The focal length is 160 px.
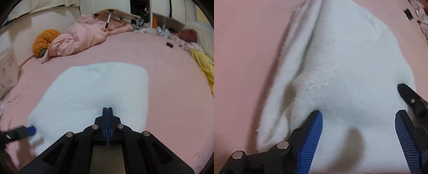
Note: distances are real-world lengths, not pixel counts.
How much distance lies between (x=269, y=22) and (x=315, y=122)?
13.8 centimetres

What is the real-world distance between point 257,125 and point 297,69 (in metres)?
0.06

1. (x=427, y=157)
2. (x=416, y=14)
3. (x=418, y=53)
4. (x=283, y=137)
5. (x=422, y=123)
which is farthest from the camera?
(x=416, y=14)

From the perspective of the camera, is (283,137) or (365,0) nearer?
(283,137)

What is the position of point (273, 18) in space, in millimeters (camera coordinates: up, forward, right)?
(84, 185, -63)

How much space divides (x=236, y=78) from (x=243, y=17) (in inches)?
2.89

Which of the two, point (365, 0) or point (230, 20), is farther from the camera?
point (365, 0)

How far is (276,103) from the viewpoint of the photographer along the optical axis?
130 millimetres

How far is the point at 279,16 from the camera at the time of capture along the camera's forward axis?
193mm

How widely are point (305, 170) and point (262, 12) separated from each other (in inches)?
6.94

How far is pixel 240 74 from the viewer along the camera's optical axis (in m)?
0.14

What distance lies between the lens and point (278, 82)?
0.451 ft

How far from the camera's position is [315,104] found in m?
0.13

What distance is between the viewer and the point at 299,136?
3.63 inches

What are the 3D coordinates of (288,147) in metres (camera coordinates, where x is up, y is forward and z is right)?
(-0.032, 0.082, -0.018)

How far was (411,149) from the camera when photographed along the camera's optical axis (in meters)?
0.07

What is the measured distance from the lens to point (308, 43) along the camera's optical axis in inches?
6.25

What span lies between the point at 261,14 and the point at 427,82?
61.2cm

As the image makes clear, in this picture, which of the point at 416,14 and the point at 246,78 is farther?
the point at 416,14

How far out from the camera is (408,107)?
185 mm

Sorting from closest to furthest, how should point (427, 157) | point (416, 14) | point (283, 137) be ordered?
point (427, 157) < point (283, 137) < point (416, 14)

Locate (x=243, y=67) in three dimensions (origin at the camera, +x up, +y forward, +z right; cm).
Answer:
(1.6, 14.3, -7.6)

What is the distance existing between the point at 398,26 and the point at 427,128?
537mm
